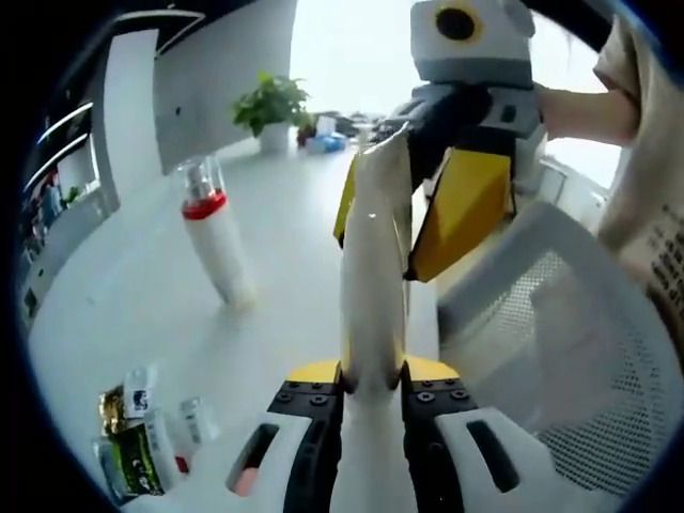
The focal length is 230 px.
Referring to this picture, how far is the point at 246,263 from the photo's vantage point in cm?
28.3

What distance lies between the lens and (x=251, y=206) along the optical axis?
1.355 feet

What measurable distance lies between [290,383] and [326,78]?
7.732ft

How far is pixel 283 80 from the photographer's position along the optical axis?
0.68 m

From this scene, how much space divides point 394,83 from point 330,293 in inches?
86.75

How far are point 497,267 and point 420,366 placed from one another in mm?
147

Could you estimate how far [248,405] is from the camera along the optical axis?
0.484ft

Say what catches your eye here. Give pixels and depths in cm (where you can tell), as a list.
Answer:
- white table [128, 289]
- long white tube [372, 279]: 7.4 cm

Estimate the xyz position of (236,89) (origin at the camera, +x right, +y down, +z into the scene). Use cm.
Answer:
(-134.5, -184.7, 157.8)

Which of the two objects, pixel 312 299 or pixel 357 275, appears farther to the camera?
pixel 312 299

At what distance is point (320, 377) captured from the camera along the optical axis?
9.3 centimetres

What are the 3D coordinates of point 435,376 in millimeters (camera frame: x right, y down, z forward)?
(32, 50, 88)

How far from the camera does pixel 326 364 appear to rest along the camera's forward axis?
10.5 centimetres

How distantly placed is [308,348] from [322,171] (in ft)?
1.69

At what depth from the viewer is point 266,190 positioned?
0.48m

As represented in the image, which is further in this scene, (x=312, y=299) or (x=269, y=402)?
(x=312, y=299)

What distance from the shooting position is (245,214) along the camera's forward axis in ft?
1.28

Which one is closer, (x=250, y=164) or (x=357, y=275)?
(x=357, y=275)
